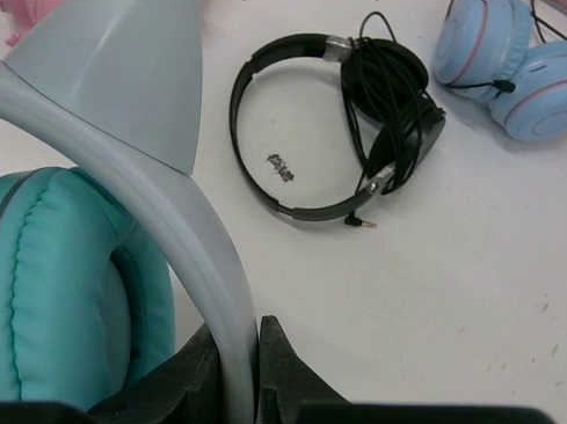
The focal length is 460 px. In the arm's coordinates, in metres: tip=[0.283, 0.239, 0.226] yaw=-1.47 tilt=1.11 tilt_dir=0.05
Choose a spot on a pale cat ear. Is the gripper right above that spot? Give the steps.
Pale cat ear: pixel (115, 58)
Where the gripper would land: (242, 325)
Gap right in the picture ≈ -0.032 m
Gap up in the picture ≈ 0.050 m
Picture right, in the arm's axes = (cos(yaw), sin(yaw)) = (cos(-1.47), sin(-1.47)) = (0.101, -0.995)
Picture up, in the arm's axes = (-sin(yaw), cos(yaw)) = (0.995, 0.101)
Move = gap right * picture right + gap up * picture up = -0.032 * (0.101, -0.995) + 0.050 * (0.995, 0.101) = (0.047, 0.037) m
Target = tip + move = (0.283, 0.239) + (0.047, 0.037) = (0.330, 0.276) m
Length of the move = sqrt(0.047^2 + 0.037^2) = 0.060 m
Lined up (within 0.02 m)? 0.060 >= 0.02, so no
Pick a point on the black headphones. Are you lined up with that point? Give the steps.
Black headphones: pixel (383, 75)
Where the gripper would land: (242, 325)
Gap right in the picture ≈ 0.113 m
Gap up in the picture ≈ 0.206 m
Picture right, in the arm's axes = (cos(yaw), sin(yaw)) = (cos(-1.47), sin(-1.47)) = (0.101, -0.995)
Picture up, in the arm's axes = (-sin(yaw), cos(yaw)) = (0.995, 0.101)
Move = gap right * picture right + gap up * picture up = 0.113 * (0.101, -0.995) + 0.206 * (0.995, 0.101) = (0.216, -0.092) m
Target = tip + move = (0.283, 0.239) + (0.216, -0.092) = (0.499, 0.147) m
Length of the move = sqrt(0.216^2 + (-0.092)^2) = 0.235 m
Lined up (within 0.02 m)? 0.235 >= 0.02, so no
